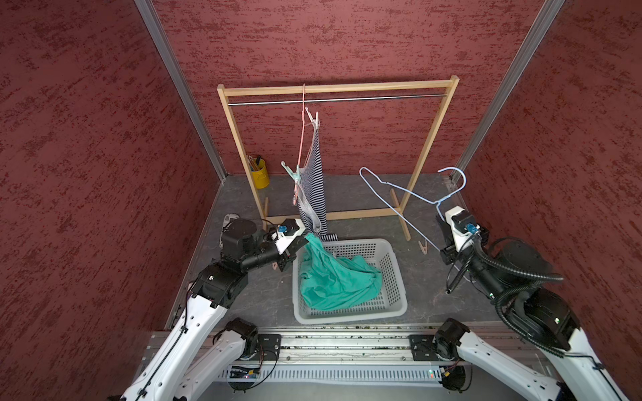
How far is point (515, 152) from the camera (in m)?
0.876
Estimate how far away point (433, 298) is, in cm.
85.8
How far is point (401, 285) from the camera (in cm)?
78.4
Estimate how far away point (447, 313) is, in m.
0.827
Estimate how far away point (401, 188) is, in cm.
60.9
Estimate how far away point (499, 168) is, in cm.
95.8
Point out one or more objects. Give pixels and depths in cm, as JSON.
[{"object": "pink wire hanger", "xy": [295, 194], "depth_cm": 59.5}, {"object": "yellow pencil cup", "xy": [261, 180], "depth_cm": 112.3}, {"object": "mint clothespin lower striped", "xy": [296, 176], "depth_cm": 60.7}]
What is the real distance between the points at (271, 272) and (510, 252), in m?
0.754
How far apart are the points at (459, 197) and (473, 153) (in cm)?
22.9
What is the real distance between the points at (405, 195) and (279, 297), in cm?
61.9
